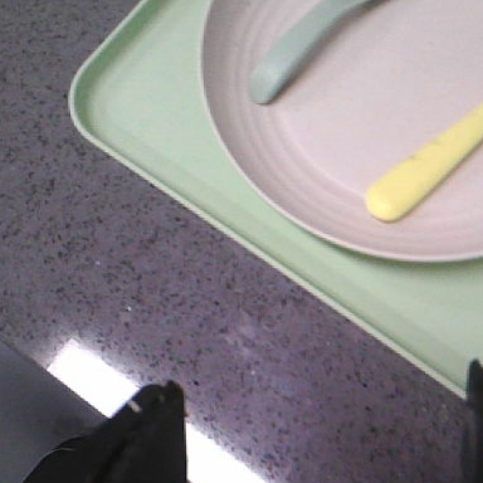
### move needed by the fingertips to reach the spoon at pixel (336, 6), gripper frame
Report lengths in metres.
right by 0.010, up by 0.079, forward by 0.268

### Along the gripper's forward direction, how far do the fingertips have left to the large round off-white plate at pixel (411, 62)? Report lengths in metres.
0.261

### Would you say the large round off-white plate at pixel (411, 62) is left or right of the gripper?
right

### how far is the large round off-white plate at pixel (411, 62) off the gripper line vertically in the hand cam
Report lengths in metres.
up by 0.051

